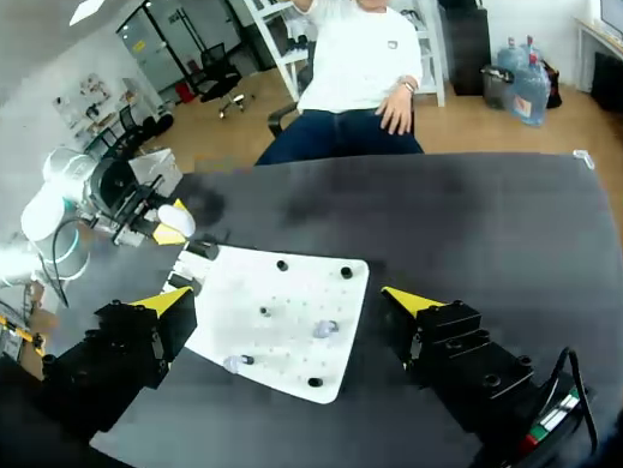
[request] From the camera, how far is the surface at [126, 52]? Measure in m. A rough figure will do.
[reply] Approximately 2.9 metres.
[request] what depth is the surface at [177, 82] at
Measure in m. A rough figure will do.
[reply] Approximately 3.6 metres.
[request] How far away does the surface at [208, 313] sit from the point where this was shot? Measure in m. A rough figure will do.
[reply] Approximately 0.3 metres.
